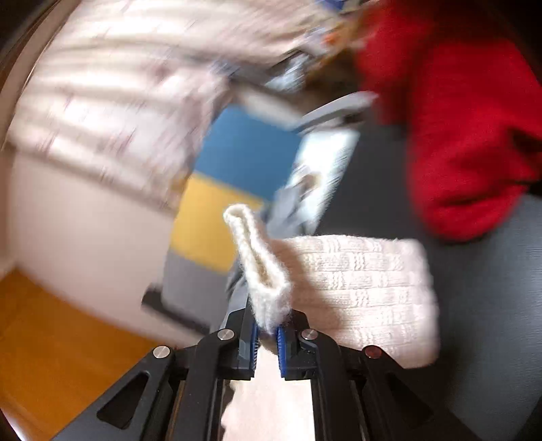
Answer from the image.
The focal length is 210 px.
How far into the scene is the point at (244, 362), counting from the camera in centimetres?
About 7 centimetres from the camera.

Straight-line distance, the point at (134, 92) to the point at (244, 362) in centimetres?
131 centimetres or so.

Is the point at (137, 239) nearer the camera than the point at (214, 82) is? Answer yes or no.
no

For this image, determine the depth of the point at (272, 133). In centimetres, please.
About 88 centimetres from the camera.

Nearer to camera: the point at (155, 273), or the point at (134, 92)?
The point at (134, 92) is nearer.

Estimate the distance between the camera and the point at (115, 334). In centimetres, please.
Somewhere near 121 centimetres.

